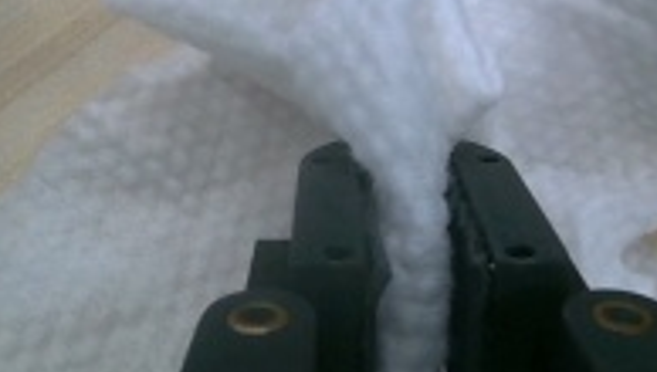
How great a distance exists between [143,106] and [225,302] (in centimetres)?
4.5

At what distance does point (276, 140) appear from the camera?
0.103 m

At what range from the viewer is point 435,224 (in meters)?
0.087

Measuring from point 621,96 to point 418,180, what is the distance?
0.125ft

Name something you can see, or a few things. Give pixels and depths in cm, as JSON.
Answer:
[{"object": "white wipe", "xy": [557, 38], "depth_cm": 10.6}]

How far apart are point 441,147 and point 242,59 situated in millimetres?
28

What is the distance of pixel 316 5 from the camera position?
0.093 metres

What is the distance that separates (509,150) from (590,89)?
15mm

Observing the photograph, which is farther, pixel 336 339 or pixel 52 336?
pixel 52 336

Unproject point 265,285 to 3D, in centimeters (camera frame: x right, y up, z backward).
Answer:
(-0.6, -1.0, -7.3)

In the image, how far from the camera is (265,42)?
9.2 cm

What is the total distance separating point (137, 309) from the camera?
9.6 centimetres

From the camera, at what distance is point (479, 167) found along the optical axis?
0.285ft

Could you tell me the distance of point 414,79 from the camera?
9.1 cm

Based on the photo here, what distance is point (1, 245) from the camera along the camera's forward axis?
98 millimetres

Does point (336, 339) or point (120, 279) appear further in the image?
point (120, 279)

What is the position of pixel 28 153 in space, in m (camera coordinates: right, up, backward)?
(-0.046, 0.005, -0.113)
